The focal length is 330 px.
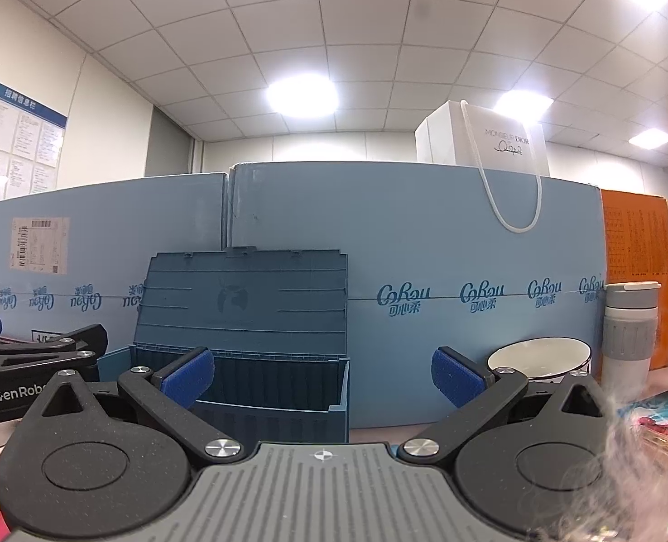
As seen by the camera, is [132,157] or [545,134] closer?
[132,157]

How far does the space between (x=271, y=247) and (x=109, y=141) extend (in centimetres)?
295.6

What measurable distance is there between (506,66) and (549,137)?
1.942 m

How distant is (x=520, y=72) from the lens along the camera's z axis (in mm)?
2357

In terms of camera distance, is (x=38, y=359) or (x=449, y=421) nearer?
(x=449, y=421)

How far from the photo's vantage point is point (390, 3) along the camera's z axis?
5.696 ft

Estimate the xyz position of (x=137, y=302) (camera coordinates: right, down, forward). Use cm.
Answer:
(-22.7, 3.7, 34.5)

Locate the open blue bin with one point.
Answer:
[261,390]

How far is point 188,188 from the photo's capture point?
0.348 m

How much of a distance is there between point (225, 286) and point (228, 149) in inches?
171.34

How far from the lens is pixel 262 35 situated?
6.878 feet

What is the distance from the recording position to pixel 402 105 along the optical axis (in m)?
3.322

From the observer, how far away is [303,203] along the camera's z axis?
0.329 metres

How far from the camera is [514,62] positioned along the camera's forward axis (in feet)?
7.327

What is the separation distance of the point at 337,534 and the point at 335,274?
0.887ft

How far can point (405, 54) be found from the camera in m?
2.384

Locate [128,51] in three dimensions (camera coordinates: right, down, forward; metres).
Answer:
(-1.659, -1.802, 1.949)

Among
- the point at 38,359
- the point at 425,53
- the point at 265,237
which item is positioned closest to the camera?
the point at 38,359
